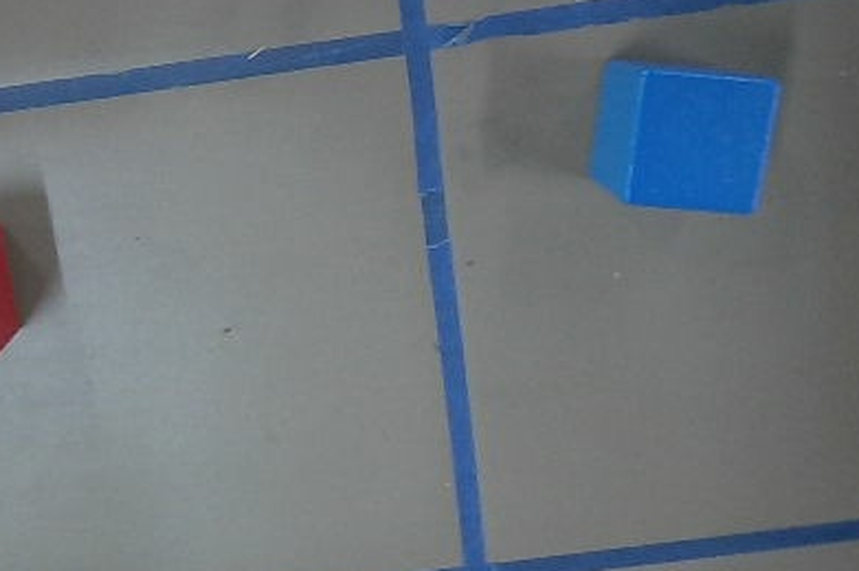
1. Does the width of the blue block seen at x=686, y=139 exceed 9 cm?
no
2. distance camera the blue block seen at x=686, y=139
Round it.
~36 cm
